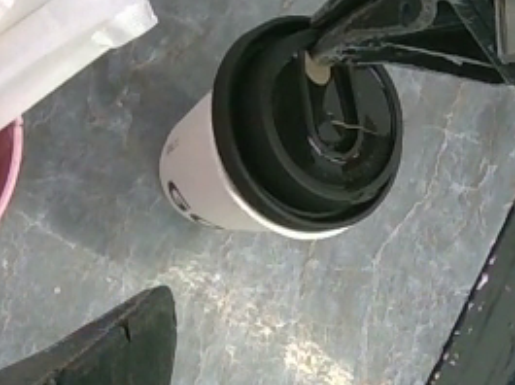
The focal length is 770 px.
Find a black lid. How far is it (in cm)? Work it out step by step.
Position in the image: (308, 148)
Edges: (217, 73), (388, 186)
Span in pixels = √((388 - 217)² + (186 - 73)²) = 205 px
True span ≈ 8.1 cm
Depth = focal length · true span / span in pixels = 770 · 8.1 / 205 = 30.4 cm
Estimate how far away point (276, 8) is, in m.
0.46
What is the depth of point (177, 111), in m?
0.41
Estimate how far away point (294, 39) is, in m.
0.30
